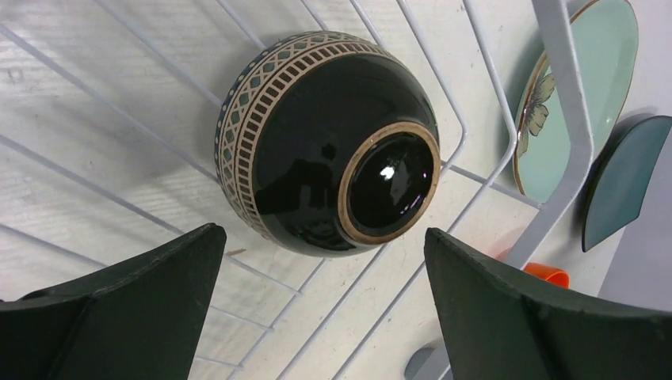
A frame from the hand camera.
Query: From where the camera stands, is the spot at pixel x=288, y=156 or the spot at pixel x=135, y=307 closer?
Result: The spot at pixel x=135, y=307
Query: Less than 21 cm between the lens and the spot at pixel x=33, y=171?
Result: Yes
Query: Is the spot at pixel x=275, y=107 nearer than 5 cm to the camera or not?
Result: No
